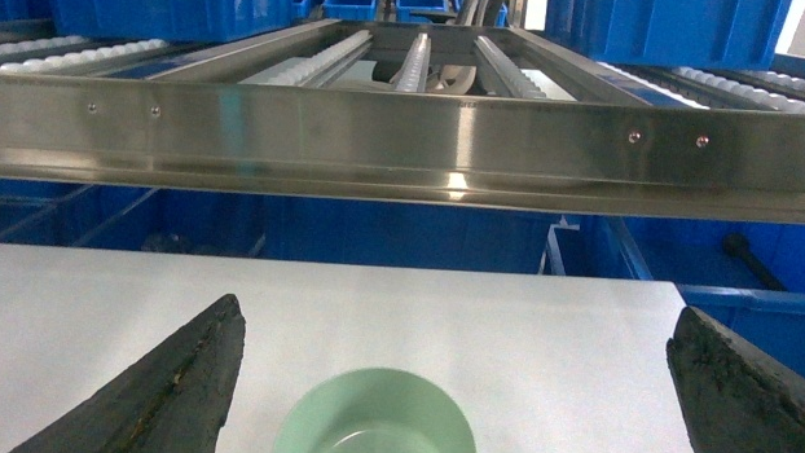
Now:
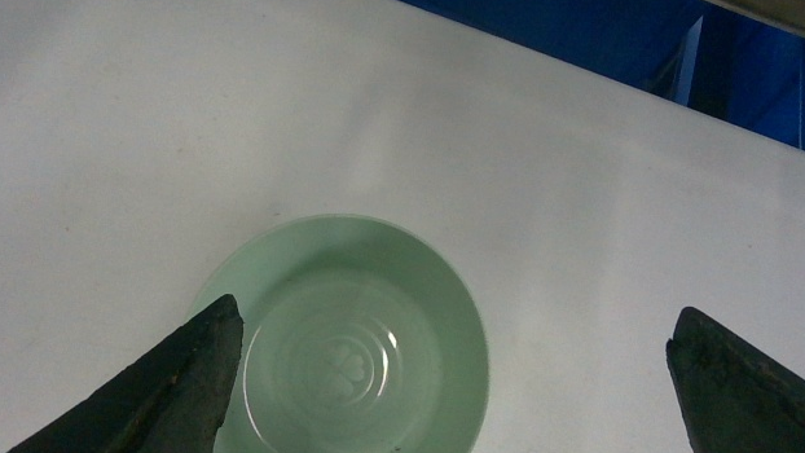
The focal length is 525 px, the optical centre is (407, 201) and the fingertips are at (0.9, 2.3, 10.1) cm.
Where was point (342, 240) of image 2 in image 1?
[354, 394]
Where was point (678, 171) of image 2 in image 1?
[554, 309]
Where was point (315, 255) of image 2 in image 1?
[338, 415]
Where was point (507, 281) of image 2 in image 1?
[470, 403]
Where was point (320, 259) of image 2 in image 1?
[342, 417]
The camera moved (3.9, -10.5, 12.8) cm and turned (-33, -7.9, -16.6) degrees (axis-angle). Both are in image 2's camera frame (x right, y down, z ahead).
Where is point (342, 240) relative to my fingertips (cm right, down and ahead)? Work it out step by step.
In image 1: (354, 394)
Lens distortion: small
With the camera's turn undone = (354, 394) rotated by (33, 7.9, 16.6) degrees = (421, 73)
Parallax in y = 73 − 240 = -167 px
Pixels from centre = 73 − 201 = -128 px
Depth = (focal length × move down − pixels from centre × move ahead) ÷ parallax = (525 × (-10.5) − (-128) × 12.8) ÷ (-167) = (-5512.5 − (-1638.4)) ÷ (-167) = -3874.1 ÷ (-167) = 23.2 cm
Right of the camera = (x − centre x) × depth ÷ focal length = (342 − 407) × 23.2 ÷ 525 = -2.9 cm
Down from the camera = (y − centre y) × depth ÷ focal length = (240 − 201) × 23.2 ÷ 525 = 1.7 cm
From the fingertips = (right, down, depth) − fingertips = (-2.9, 1.7, 23.2) − (0.9, 2.3, 10.1) = (-3.8, -0.6, 13.1) cm
Between the fingers? no
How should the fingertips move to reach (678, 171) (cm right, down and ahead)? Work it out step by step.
In image 1: (554, 309)
Lens distortion: small
With the camera's turn undone = (554, 309) rotated by (33, 7.9, 16.6) degrees = (648, 51)
Parallax in y = 51 − 171 = -120 px
Pixels from centre = 51 − 201 = -150 px
Depth = (focal length × move down − pixels from centre × move ahead) ÷ parallax = (525 × (-10.5) − (-150) × 12.8) ÷ (-120) = (-5512.5 − (-1920)) ÷ (-120) = -3592.5 ÷ (-120) = 29.9 cm
Right of the camera ≈ 15.6 cm
Down from the camera ≈ -1.7 cm
From the fingertips = (right, down, depth) − fingertips = (15.6, -1.7, 29.9) − (0.9, 2.3, 10.1) = (14.7, -4.0, 19.8) cm
Between the fingers? no
